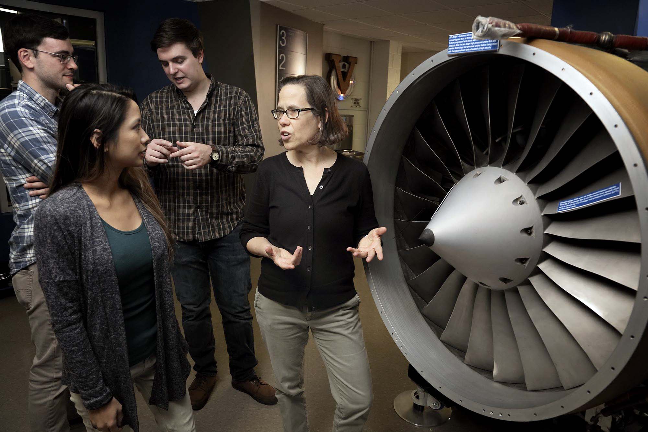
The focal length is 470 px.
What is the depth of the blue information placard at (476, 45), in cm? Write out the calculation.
Endpoints: (447, 46), (499, 40)
Real span: about 13.3 cm
Span in the image = sqrt((499 - 447)^2 + (46 - 40)^2) = 52 px
Distance from the camera = focal length * real span / span in the image = 470 * 13.3 / 52 = 120.2 cm
